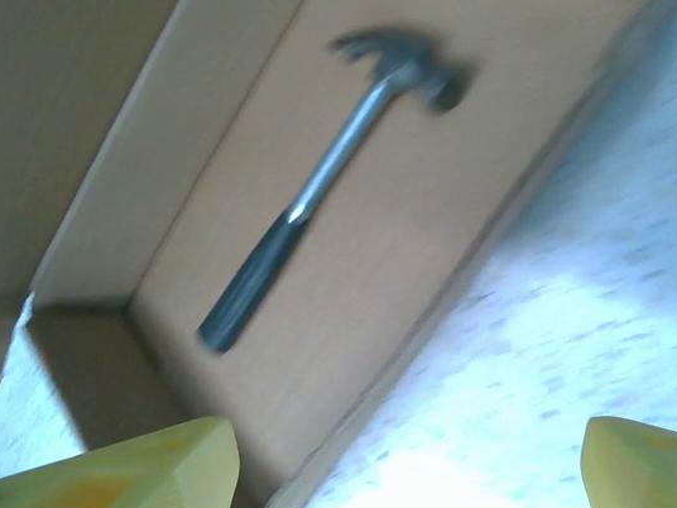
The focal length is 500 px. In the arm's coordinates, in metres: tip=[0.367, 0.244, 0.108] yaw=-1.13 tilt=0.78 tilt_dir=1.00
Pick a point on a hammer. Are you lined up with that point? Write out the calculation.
Hammer: at (408, 66)
Spot straight below the gripper: (531, 396)
Offset right in the picture ≈ -0.042 m
Offset up in the picture ≈ 0.135 m
Picture right, in the arm's axes = (cos(yaw), sin(yaw)) = (cos(-1.13), sin(-1.13)) = (0.427, -0.904)
Picture up, in the arm's axes = (-sin(yaw), cos(yaw)) = (0.904, 0.427)
Move = offset right × picture right + offset up × picture up = -0.042 × (0.427, -0.904) + 0.135 × (0.904, 0.427) = (0.104, 0.096) m
New position = tip + move = (0.367, 0.244) + (0.104, 0.096) = (0.471, 0.340) m
Length of the move = √(0.104² + 0.096²) = 0.142 m
Lined up (within 0.02 m)? 0.142 ≥ 0.02, so no
